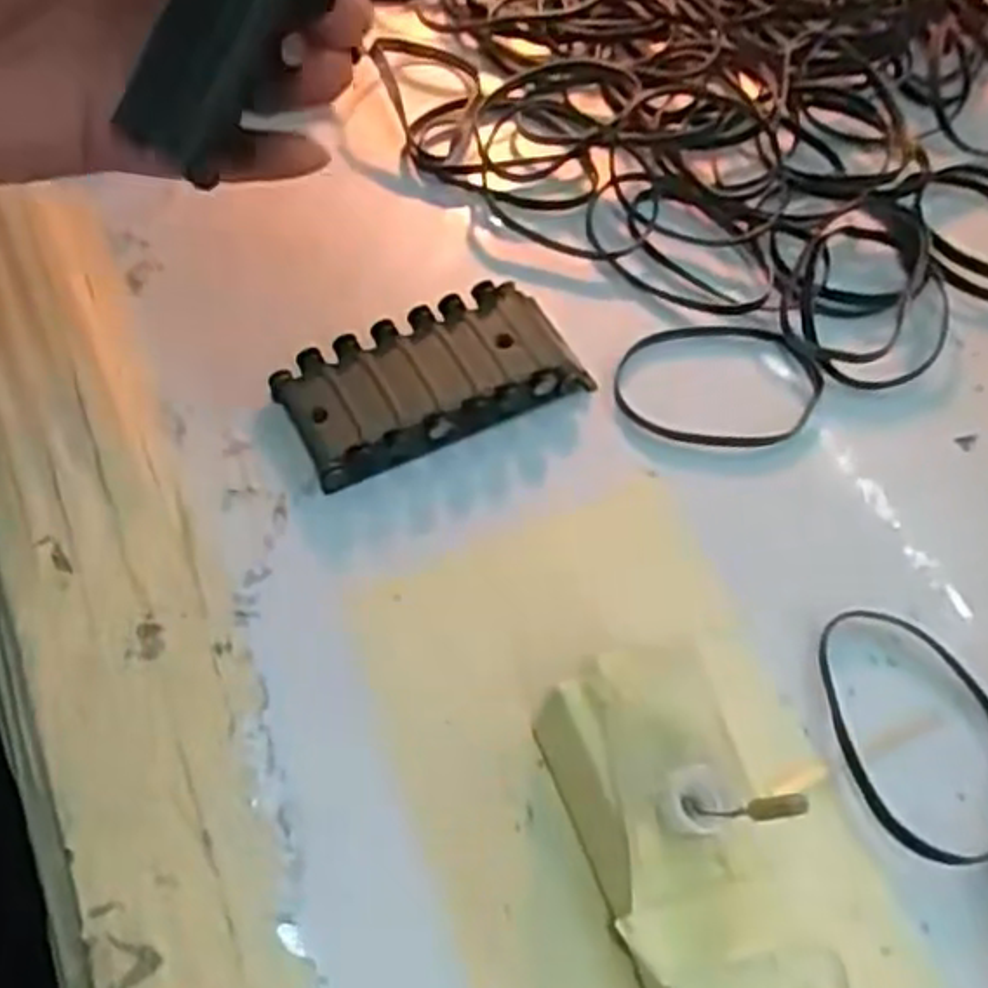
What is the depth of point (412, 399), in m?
0.324
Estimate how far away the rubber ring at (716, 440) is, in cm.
34.3
